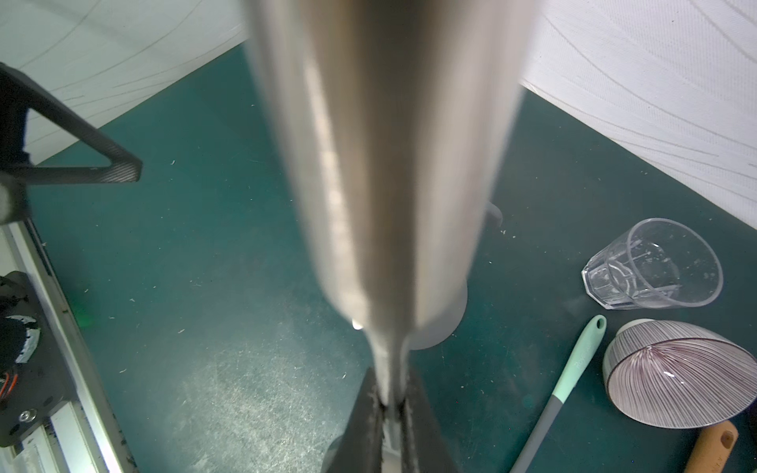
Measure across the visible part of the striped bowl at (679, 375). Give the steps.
True span ~ 10.5 cm
Edges: (679, 322), (679, 428)
Span in the image = 428 - 322 = 106 px
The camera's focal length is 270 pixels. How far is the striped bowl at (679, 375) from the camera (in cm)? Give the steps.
Depth = focal length * true span / span in the image = 270 * 10.5 / 106 = 26.7 cm
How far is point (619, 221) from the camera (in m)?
0.373
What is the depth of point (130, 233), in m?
0.390
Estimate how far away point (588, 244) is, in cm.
36.1
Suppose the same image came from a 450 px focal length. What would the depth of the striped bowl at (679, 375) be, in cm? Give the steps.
Depth = focal length * true span / span in the image = 450 * 10.5 / 106 = 44.6 cm
